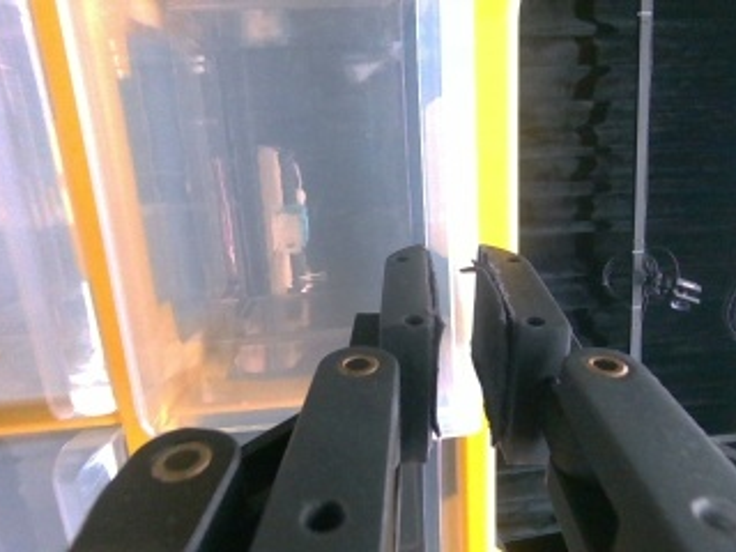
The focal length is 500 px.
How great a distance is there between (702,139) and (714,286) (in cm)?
58.4

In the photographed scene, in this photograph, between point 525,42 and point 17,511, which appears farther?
point 525,42

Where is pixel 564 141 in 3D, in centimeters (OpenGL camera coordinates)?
(74.5, 50.9, -182.8)

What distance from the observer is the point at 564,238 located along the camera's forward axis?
1853 millimetres

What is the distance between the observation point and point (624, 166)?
1.83 metres

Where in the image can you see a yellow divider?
(495, 127)

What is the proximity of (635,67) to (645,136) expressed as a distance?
26.5cm

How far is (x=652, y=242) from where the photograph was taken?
6.094ft

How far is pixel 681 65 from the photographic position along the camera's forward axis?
5.911 feet

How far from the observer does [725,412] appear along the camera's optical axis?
6.437ft

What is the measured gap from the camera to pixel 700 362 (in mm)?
1916

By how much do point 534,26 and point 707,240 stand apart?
107.1cm

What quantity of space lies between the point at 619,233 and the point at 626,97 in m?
0.52

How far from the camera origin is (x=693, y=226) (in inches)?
72.95

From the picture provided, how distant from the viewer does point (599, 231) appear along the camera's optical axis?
1.85m

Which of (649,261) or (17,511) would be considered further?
(649,261)

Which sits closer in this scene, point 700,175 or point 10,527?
point 10,527

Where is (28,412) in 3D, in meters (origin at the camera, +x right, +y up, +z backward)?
(-0.098, -0.040, -0.153)
